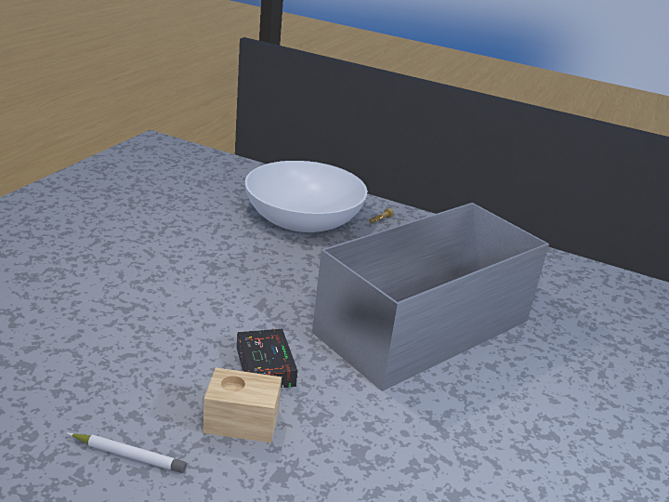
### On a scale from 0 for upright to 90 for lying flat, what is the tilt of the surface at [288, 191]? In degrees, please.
approximately 51 degrees

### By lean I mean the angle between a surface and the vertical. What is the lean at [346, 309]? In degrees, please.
approximately 0 degrees

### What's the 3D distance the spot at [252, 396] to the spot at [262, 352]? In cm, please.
approximately 10 centimeters

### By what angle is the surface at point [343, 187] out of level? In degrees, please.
approximately 59 degrees

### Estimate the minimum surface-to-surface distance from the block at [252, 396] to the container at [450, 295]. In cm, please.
approximately 12 centimeters

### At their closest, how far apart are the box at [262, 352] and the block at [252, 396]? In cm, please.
approximately 2 centimeters

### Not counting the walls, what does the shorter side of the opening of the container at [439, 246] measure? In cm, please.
approximately 12 centimeters

